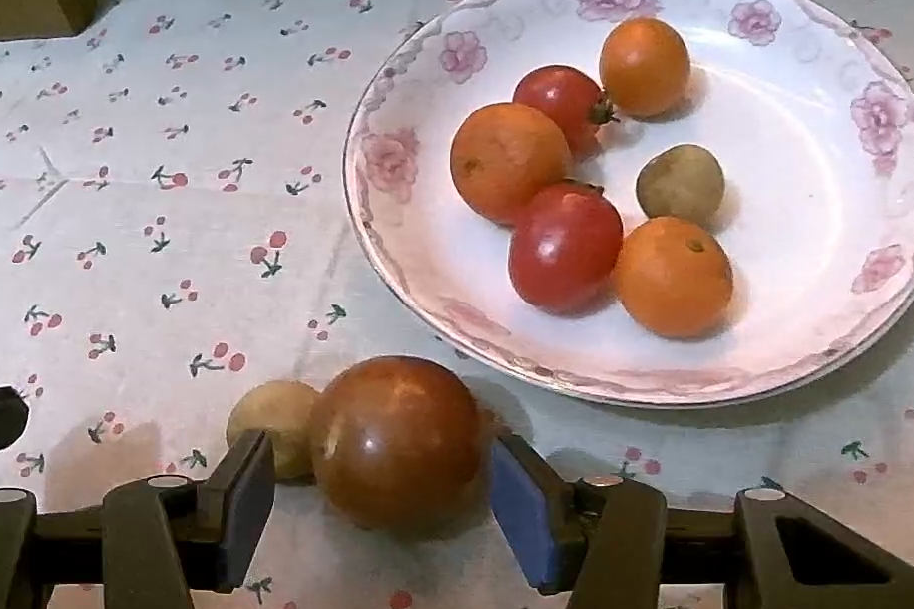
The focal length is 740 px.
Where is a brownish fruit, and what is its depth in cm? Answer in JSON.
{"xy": [397, 438], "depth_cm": 14.1}
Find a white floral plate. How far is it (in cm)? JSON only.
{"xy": [824, 141], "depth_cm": 20.7}
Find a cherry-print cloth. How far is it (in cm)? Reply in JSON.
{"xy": [109, 227], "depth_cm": 27.3}
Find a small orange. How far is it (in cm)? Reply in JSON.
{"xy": [675, 276], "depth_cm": 17.2}
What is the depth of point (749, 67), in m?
0.234
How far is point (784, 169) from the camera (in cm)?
21.0
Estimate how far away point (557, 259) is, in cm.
18.8
